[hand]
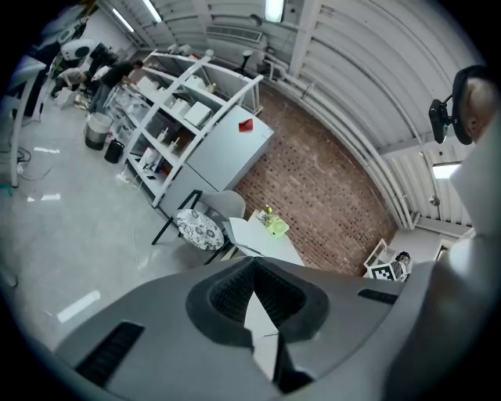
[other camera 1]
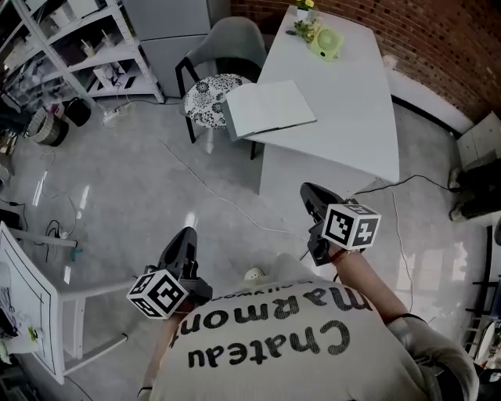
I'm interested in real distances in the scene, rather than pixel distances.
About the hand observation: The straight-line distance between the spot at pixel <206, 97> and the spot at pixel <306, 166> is 5.5 ft.
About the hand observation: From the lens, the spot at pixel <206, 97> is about 3.6 ft away.
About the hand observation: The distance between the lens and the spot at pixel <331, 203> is 5.8 ft.
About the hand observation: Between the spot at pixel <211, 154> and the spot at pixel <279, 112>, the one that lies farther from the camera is the spot at pixel <279, 112>.
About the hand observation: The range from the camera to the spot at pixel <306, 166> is 5.7 ft.
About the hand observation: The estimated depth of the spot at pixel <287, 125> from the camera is 5.6 ft.
